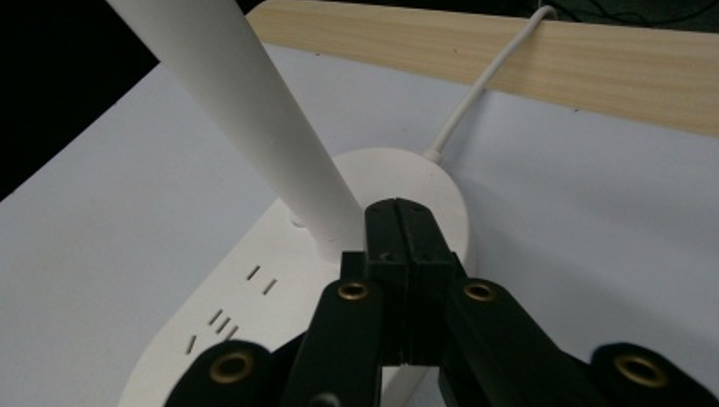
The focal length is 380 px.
the strip located at (x=249, y=310) z-depth: 16 cm
depth at the post located at (x=250, y=106): 10 cm
camera proximity the point at (x=113, y=374) vs the point at (x=139, y=286): The point at (x=113, y=374)
the point at (x=23, y=310) range from camera: 26 cm
sensor-to-point at (x=212, y=341) distance: 16 cm
range the post located at (x=250, y=106) to the point at (x=584, y=338): 14 cm
the point at (x=184, y=310) distance to camera: 17 cm
